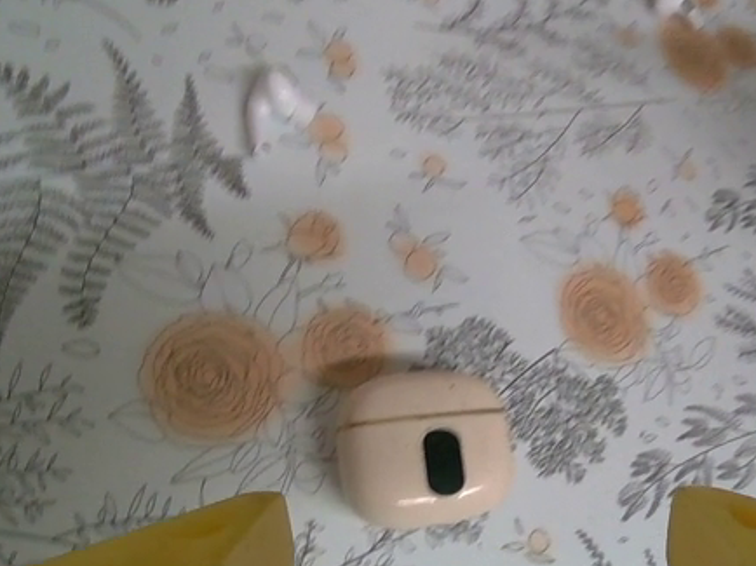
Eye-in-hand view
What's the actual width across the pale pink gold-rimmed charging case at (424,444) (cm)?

5 centimeters

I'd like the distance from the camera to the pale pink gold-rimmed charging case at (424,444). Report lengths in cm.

19 centimeters

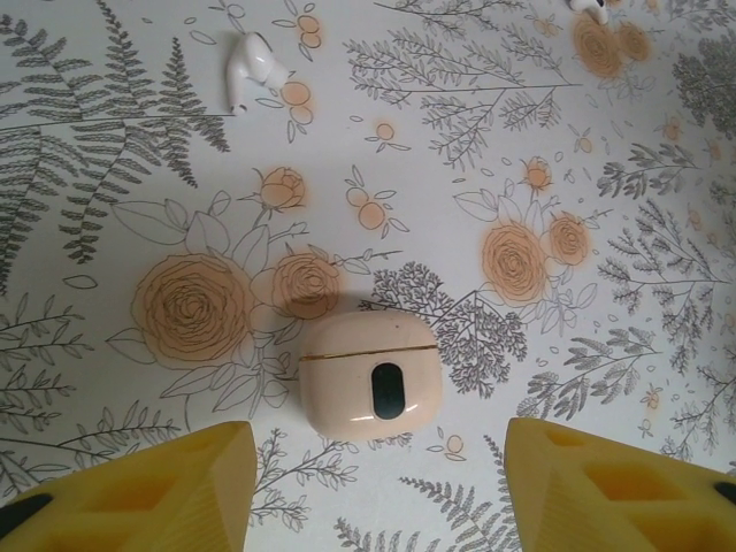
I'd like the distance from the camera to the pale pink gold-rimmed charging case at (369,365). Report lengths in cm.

15 centimeters

